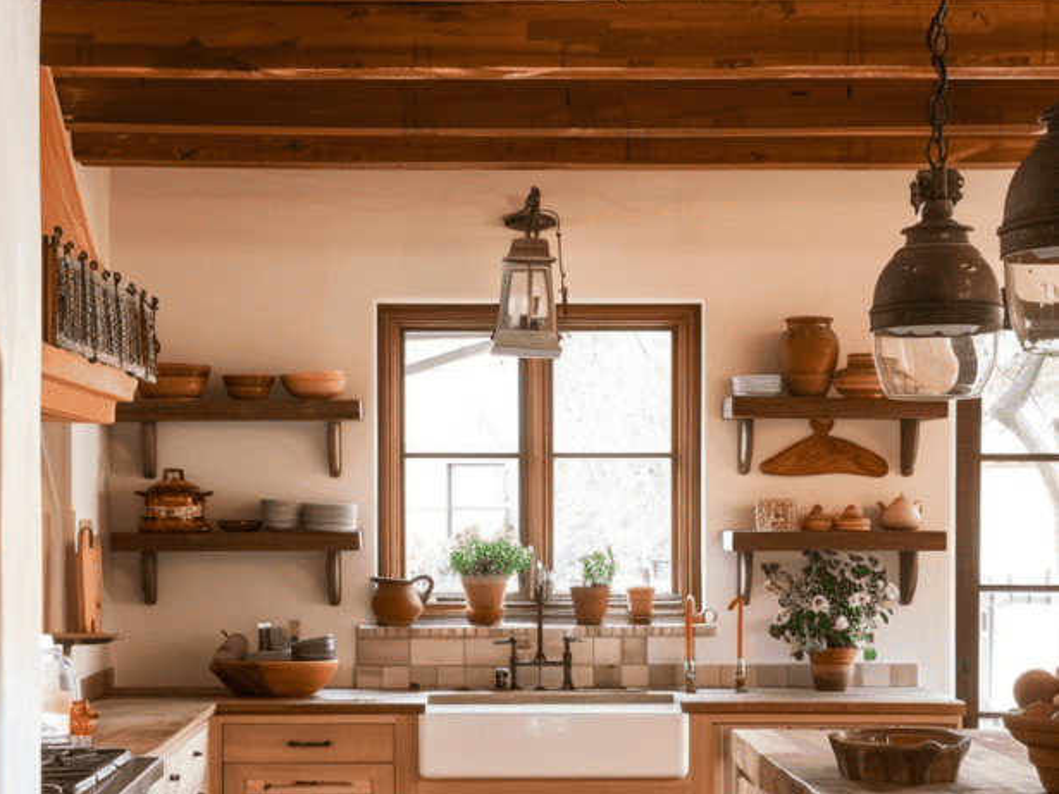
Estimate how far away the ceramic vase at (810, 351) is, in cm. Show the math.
Edge pixels: (809, 315), (809, 396)
True size ≈ 30.8 cm
Apparent size = 396 - 315 = 81 px
Focal length ≈ 1730 px
Distance from the camera = focal length * true size / apparent size = 1730 * 30.8 / 81 = 657.8 cm
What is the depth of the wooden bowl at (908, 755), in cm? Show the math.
Edge pixels: (829, 743), (969, 748)
True size ≈ 28.0 cm
Apparent size = sqrt((969 - 829)^2 + (748 - 743)^2) = 140 px
Distance from the camera = focal length * true size / apparent size = 1730 * 28.0 / 140 = 346.0 cm
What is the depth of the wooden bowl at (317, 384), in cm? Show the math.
Edge pixels: (283, 385), (345, 381)
True size ≈ 23.8 cm
Apparent size = sqrt((345 - 283)^2 + (385 - 381)^2) = 62 px
Distance from the camera = focal length * true size / apparent size = 1730 * 23.8 / 62 = 664.1 cm
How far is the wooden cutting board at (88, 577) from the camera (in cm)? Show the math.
Edge pixels: (87, 521), (90, 634)
True size ≈ 39.9 cm
Apparent size = sqrt((90 - 87)^2 + (634 - 521)^2) = 113 px
Distance from the camera = focal length * true size / apparent size = 1730 * 39.9 / 113 = 610.9 cm
